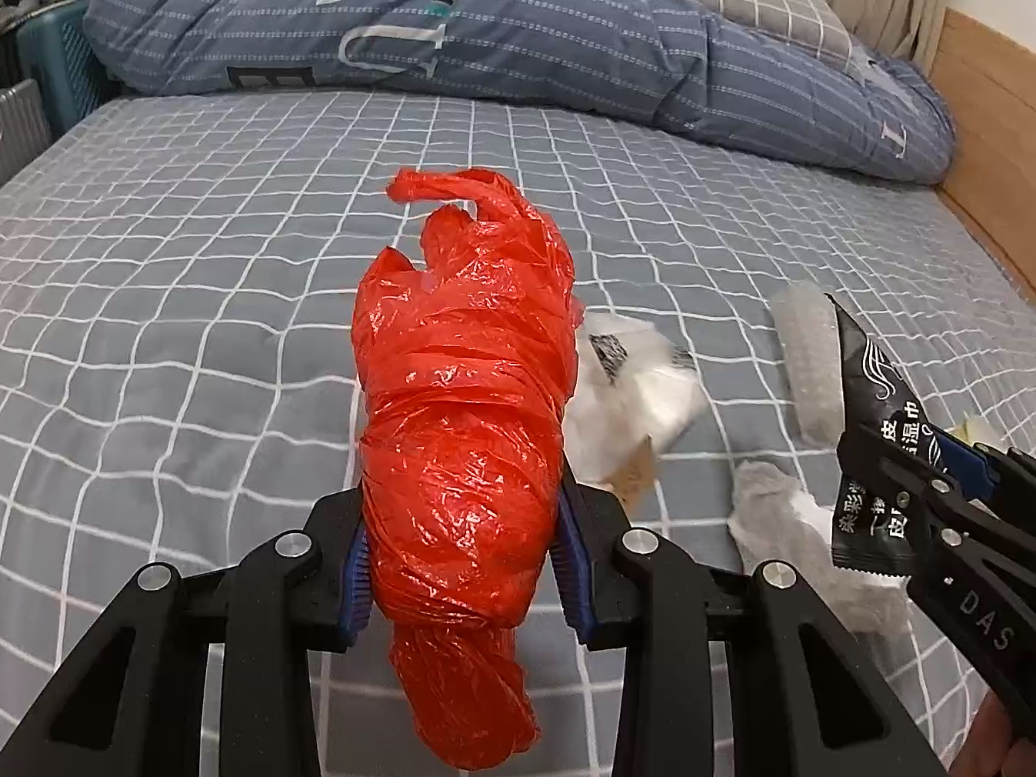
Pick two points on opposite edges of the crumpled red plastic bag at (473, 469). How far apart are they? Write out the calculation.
Real size ~ 4.0 cm
Edges: (360, 462), (561, 475)
Size in the image = sqrt((561 - 360)**2 + (475 - 462)**2) = 201 px
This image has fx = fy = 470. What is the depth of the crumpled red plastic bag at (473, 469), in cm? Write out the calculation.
Distance = focal length * real size / size in the image = 470 * 4.0 / 201 = 9.4 cm
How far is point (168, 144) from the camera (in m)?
0.485
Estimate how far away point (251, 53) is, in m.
0.577
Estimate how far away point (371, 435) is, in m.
0.091
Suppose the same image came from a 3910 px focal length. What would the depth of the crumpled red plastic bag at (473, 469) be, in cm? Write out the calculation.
Distance = focal length * real size / size in the image = 3910 * 4.0 / 201 = 77.8 cm
